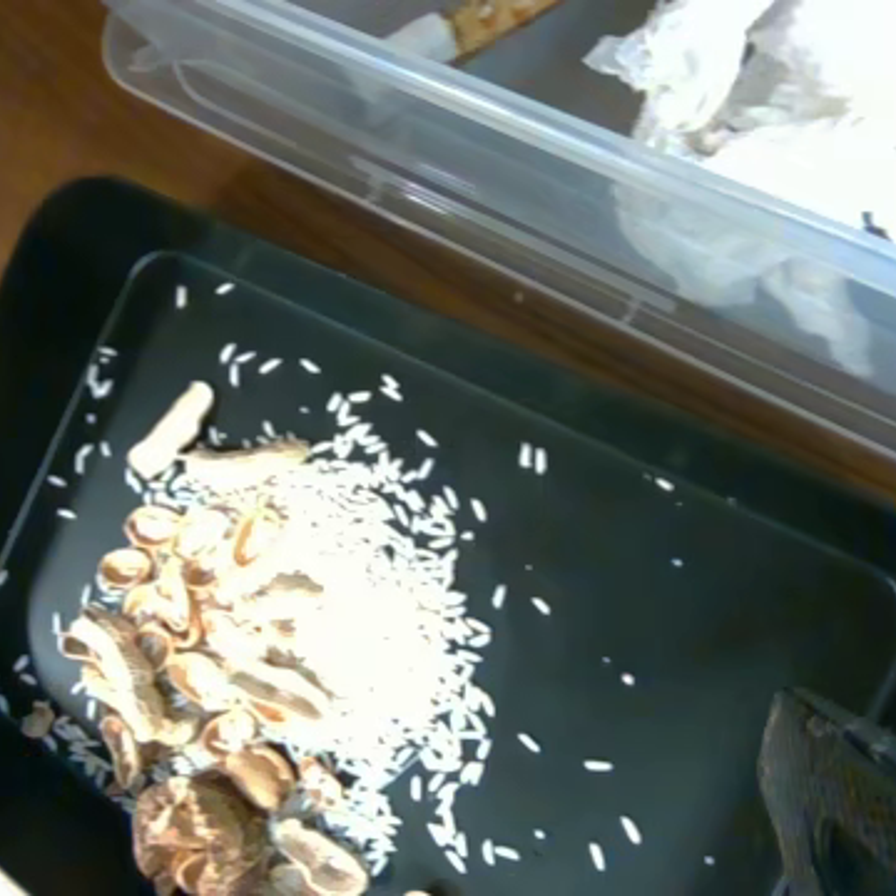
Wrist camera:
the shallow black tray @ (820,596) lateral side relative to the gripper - right
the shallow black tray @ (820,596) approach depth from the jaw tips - 0.090 meters
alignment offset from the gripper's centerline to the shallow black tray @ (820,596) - right 0.108 meters and down 0.046 meters
